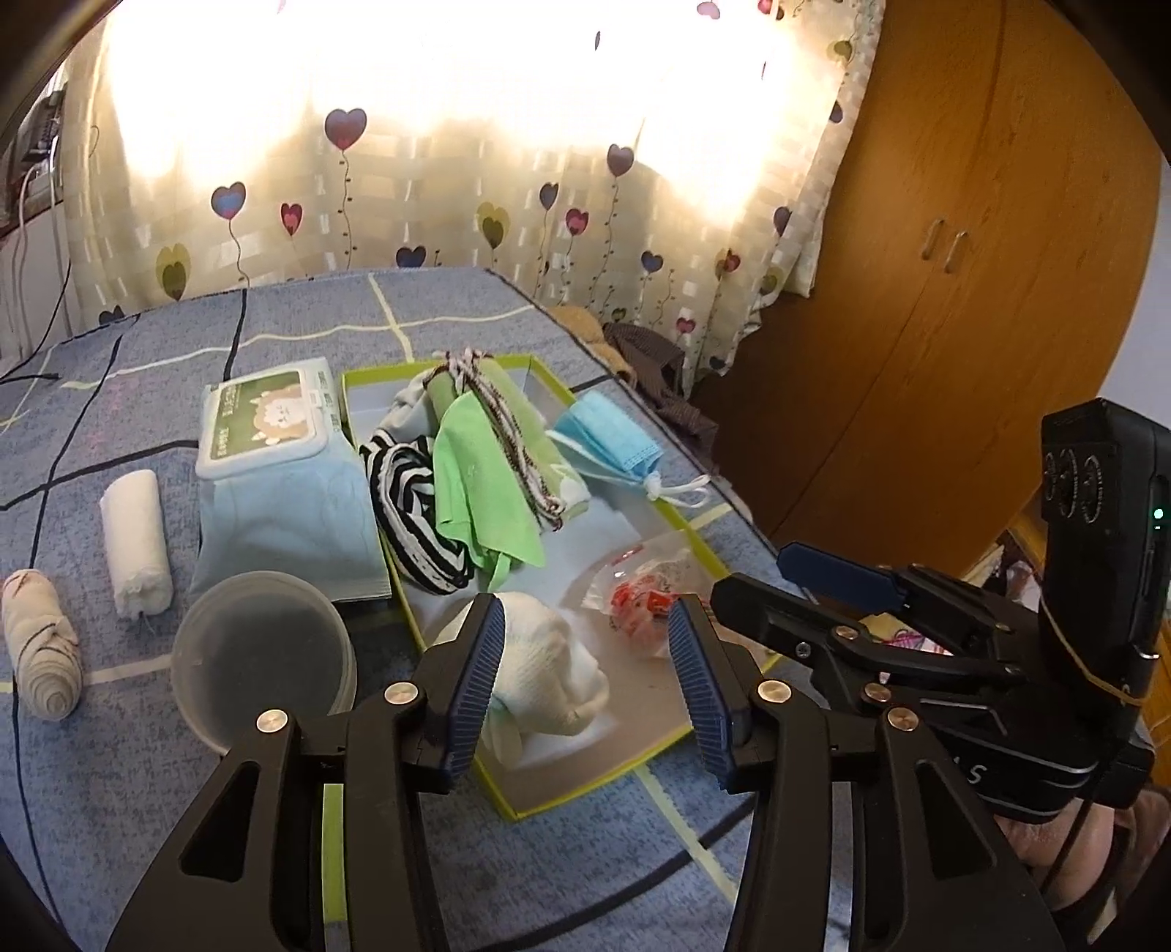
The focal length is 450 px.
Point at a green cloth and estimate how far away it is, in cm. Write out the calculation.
Location: (481, 507)
Edges: (436, 511), (515, 475)
Apparent size = sqrt((515 - 436)^2 + (511 - 475)^2) = 87 px
Real size ≈ 4.1 cm
Depth = focal length * real size / apparent size = 450 * 4.1 / 87 = 21.2 cm
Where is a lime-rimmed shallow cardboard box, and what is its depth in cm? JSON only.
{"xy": [644, 718], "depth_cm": 18.9}
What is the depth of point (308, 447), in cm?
16.2
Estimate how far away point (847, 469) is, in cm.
85.2
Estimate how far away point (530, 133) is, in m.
0.491
